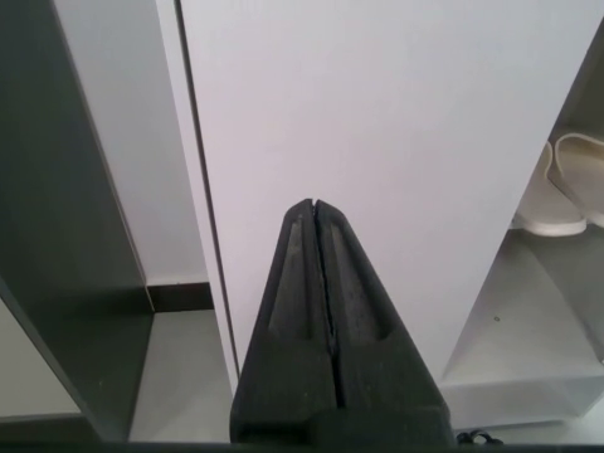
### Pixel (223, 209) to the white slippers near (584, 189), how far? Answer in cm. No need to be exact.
About 37 cm.

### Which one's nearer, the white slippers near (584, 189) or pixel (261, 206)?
Pixel (261, 206).

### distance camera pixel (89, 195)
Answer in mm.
About 471 mm.

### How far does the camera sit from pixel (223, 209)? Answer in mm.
About 282 mm.

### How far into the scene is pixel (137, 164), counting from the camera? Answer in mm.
About 533 mm.

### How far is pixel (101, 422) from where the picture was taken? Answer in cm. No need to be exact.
About 48 cm.

